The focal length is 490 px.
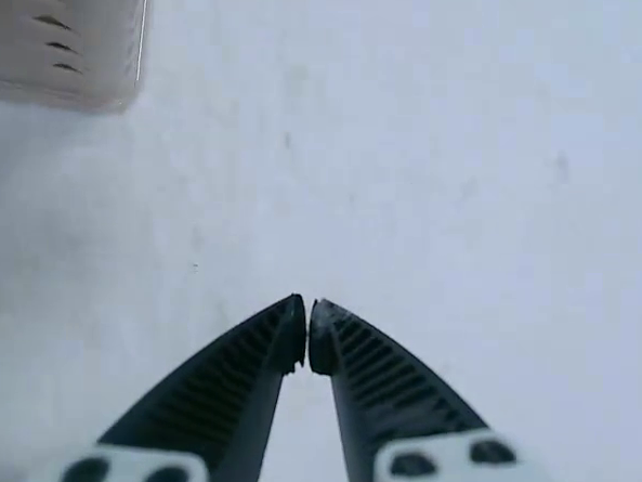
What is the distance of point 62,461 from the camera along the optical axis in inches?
2.98

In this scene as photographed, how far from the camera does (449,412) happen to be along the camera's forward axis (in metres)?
0.09

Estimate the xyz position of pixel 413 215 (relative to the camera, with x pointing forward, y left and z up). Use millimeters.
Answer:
(260, -49, 14)

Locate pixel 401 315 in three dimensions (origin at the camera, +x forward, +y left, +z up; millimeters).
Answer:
(253, -41, -38)

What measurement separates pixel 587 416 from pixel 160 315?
252mm

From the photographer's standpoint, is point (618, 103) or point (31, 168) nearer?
point (31, 168)

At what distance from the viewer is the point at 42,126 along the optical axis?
18.7 centimetres

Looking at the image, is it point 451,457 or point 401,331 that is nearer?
point 451,457

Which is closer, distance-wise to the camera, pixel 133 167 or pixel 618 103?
pixel 133 167

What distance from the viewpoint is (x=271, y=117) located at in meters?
0.23

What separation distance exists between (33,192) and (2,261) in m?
0.03

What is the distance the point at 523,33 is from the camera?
28.2 cm

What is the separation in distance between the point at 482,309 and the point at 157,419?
8.56 inches

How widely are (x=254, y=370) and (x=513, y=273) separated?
0.705ft

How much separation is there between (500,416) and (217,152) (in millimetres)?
203

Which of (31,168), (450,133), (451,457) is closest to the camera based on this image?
(451,457)

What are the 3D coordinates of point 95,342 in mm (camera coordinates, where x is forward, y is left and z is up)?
(190, 86, -39)

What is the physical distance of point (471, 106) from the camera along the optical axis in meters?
0.27

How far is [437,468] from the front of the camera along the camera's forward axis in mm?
76

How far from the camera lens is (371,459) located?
7.8 centimetres

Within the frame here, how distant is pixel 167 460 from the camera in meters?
0.08

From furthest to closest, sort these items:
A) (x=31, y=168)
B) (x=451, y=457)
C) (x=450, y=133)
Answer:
(x=450, y=133), (x=31, y=168), (x=451, y=457)

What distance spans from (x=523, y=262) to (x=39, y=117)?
9.79 inches
